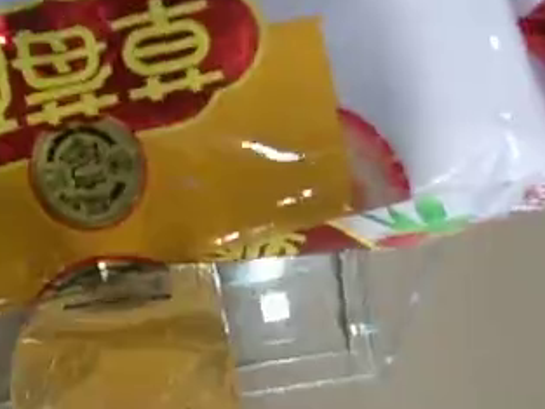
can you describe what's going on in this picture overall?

a shiny plastic packet in orange, white and red fills the upper part of the view, with big yellow chinese characters that look upside down and a round gold emblem. below it there's some clear, see-through plastic with bright reflections, and a plain greyish-beige surface shows at the lower right. the picture is a bit blurry.

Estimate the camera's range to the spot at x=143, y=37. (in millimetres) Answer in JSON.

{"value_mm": 105}

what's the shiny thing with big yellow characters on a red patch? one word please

packet

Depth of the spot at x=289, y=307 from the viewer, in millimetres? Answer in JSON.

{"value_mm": 291}

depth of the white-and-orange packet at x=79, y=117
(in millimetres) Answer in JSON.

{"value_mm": 103}

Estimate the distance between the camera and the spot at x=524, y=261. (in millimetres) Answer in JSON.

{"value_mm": 304}

